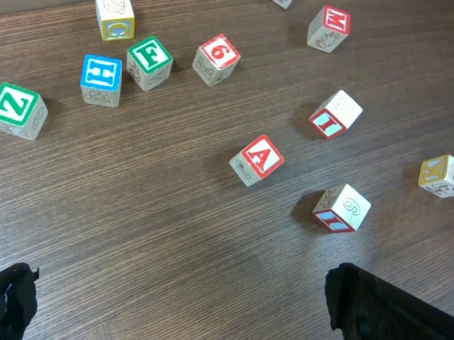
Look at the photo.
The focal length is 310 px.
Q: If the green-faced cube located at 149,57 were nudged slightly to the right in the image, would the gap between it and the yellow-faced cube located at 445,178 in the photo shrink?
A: Yes
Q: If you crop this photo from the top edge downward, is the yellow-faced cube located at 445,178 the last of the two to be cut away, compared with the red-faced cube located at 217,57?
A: Yes
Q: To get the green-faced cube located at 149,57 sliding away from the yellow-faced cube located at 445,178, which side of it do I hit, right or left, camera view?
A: Right
